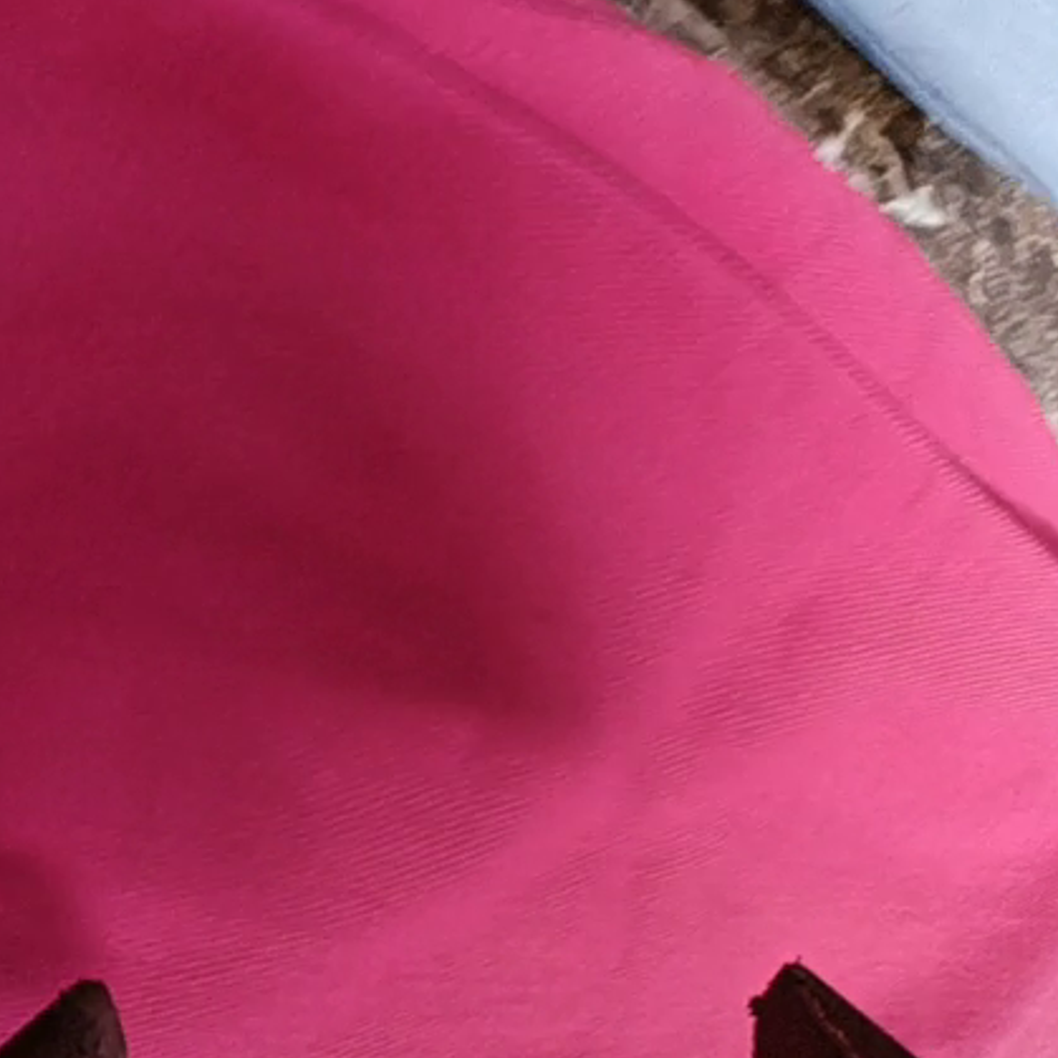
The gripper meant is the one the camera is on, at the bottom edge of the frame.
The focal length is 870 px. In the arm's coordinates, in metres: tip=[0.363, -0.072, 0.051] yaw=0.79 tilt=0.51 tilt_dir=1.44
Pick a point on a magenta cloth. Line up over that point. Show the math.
Magenta cloth: at (334, 529)
Going straight down, the gripper lands at: (373, 936)
Gap right in the image ≈ -0.003 m
Gap up in the image ≈ 0.057 m
Image right, in the arm's axes = (cos(yaw), sin(yaw)) = (cos(0.79), sin(0.79)) = (0.704, 0.710)
Image up, in the arm's axes = (-sin(yaw), cos(yaw)) = (-0.710, 0.704)
Move = gap right · image right + gap up · image up = -0.003 · (0.704, 0.710) + 0.057 · (-0.710, 0.704) = (-0.043, 0.038) m
Goal = tip + move = (0.363, -0.072) + (-0.043, 0.038) = (0.320, -0.034) m
Distance to move = √((-0.043)² + 0.038²) = 0.057 m
Lined up already (within 0.02 m)? 0.057 ≥ 0.02, so no
